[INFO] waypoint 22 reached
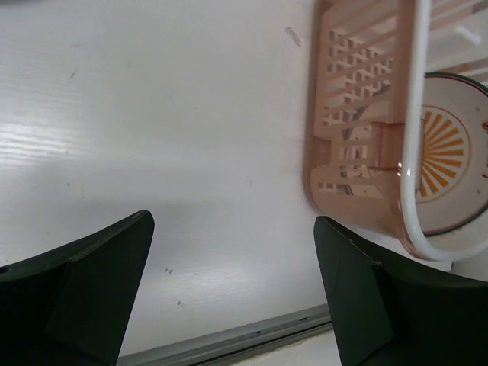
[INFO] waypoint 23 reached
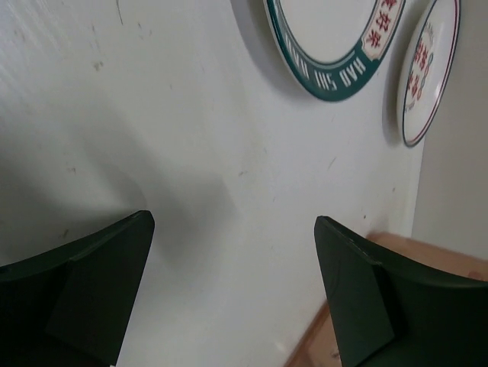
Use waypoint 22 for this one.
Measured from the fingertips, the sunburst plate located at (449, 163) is 0.313 metres away.
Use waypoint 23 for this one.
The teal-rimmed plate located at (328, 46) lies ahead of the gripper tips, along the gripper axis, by 0.142 metres.
